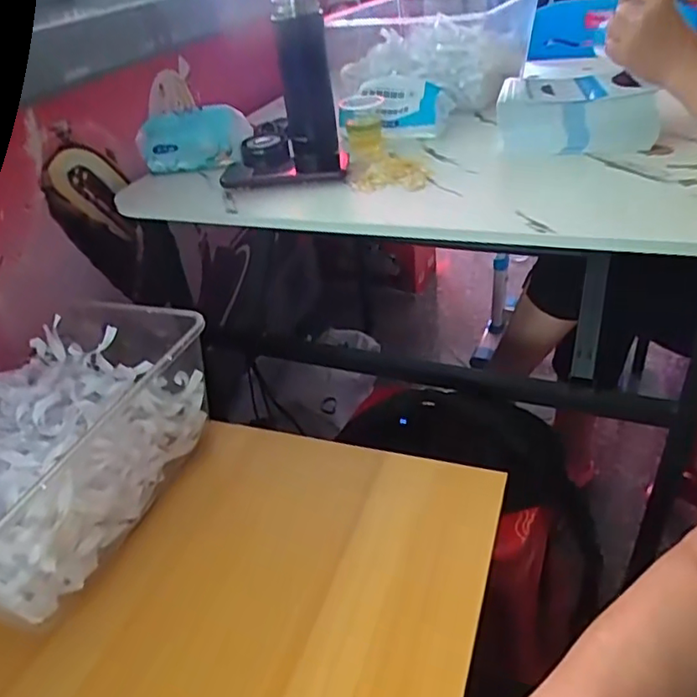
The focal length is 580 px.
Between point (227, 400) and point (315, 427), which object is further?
point (315, 427)

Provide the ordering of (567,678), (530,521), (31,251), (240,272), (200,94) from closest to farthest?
(567,678) < (530,521) < (31,251) < (200,94) < (240,272)

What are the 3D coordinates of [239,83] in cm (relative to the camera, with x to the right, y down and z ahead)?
(-16.5, -40.1, 88.0)

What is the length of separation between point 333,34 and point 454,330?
38.33 inches

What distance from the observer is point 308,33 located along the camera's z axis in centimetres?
72.9

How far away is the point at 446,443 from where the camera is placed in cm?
75.6

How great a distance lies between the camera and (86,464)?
1.617 ft

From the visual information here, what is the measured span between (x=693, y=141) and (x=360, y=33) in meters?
0.502

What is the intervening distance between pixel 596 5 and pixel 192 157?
3.407 ft

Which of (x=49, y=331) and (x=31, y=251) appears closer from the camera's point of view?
(x=49, y=331)

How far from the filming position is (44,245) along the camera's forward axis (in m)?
0.724

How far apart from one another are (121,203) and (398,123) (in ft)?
1.325

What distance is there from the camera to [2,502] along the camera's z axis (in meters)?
0.475

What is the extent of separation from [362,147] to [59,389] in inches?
19.93

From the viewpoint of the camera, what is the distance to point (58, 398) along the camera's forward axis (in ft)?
1.856

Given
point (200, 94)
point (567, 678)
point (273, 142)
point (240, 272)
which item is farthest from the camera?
point (240, 272)

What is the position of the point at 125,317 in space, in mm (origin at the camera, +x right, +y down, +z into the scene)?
(-246, -34, 640)

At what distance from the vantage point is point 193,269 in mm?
1054

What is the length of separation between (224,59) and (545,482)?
0.742 m

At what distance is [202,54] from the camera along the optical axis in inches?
34.44

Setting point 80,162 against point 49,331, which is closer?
point 49,331

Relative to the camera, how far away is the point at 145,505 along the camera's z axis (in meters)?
0.548

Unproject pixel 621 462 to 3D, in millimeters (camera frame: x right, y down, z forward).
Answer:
(621, 260, 1324)
